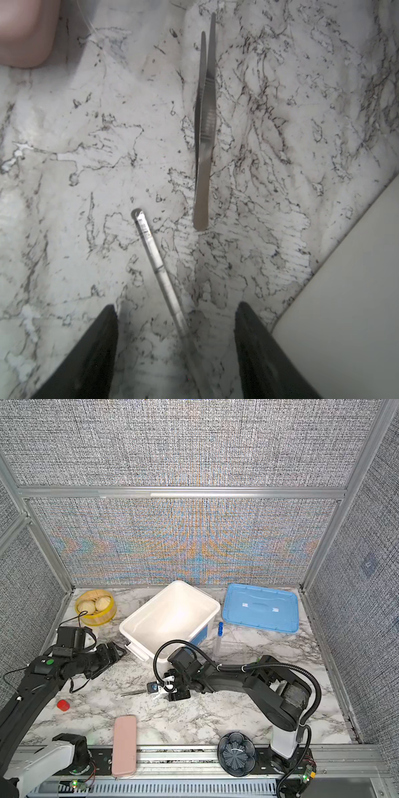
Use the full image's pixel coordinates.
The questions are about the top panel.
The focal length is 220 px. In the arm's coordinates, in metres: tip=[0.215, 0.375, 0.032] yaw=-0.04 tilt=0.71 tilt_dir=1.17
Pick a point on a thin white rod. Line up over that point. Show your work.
Thin white rod: pixel (160, 273)
Going straight down, the gripper lands at: (158, 305)
Error right in the picture: about 0.000 m
Error up in the picture: about 0.015 m
Picture right, in the arm's axes = (cos(yaw), sin(yaw)) = (cos(-0.04), sin(-0.04)) = (0.999, -0.040)
Picture up, in the arm's axes = (-sin(yaw), cos(yaw)) = (0.040, 0.999)
Move = error right * picture right + error up * picture up = 0.000 * (0.999, -0.040) + 0.015 * (0.040, 0.999) = (0.001, 0.015) m
New position = tip + move = (0.215, 0.375) + (0.001, 0.015) = (0.216, 0.390) m
Length of the move = sqrt(0.001^2 + 0.015^2) = 0.015 m
Lined up to begin with (within 0.02 m)? 0.015 < 0.02, so yes
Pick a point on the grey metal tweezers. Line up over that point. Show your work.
Grey metal tweezers: pixel (203, 138)
Going straight down, the gripper lands at: (158, 305)
Error right in the picture: about 0.026 m
Error up in the picture: about 0.087 m
Picture right, in the arm's axes = (cos(yaw), sin(yaw)) = (cos(-0.04), sin(-0.04)) = (0.999, -0.040)
Picture up, in the arm's axes = (-sin(yaw), cos(yaw)) = (0.040, 0.999)
Move = error right * picture right + error up * picture up = 0.026 * (0.999, -0.040) + 0.087 * (0.040, 0.999) = (0.029, 0.086) m
New position = tip + move = (0.215, 0.375) + (0.029, 0.086) = (0.244, 0.461) m
Length of the move = sqrt(0.029^2 + 0.086^2) = 0.091 m
Lined up to begin with (within 0.02 m)? 0.091 >= 0.02, so no
